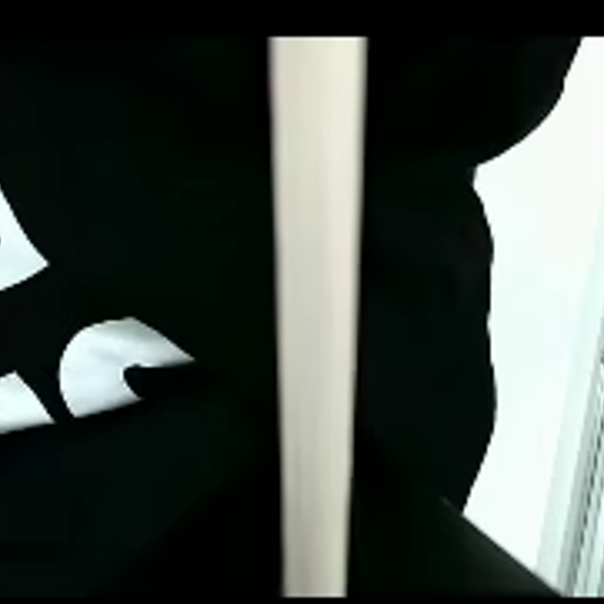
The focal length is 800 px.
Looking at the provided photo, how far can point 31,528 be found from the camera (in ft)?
0.705

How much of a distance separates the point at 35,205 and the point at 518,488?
0.739ft

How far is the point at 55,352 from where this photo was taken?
0.220 m

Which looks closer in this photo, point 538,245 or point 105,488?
point 105,488

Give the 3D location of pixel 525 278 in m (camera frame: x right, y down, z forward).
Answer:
(0.094, -0.010, 0.338)

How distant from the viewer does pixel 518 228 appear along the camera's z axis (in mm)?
338

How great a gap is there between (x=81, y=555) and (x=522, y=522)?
194 mm

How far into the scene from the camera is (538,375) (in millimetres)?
338

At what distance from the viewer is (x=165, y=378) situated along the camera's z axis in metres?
0.224

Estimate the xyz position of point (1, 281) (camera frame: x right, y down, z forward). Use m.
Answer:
(-0.083, -0.006, 0.223)

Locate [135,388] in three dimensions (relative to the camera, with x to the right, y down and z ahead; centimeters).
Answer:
(-4.7, 2.4, 22.3)

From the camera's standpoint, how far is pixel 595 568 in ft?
1.106

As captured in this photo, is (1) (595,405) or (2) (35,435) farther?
(1) (595,405)

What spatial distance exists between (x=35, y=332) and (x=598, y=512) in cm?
24.6

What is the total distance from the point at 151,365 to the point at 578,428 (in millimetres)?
203

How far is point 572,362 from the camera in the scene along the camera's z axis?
342 mm

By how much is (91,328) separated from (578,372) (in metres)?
0.217

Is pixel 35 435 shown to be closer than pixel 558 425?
Yes

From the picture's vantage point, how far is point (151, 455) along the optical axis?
222mm

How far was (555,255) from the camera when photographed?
0.342 meters

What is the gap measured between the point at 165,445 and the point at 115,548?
0.031 meters
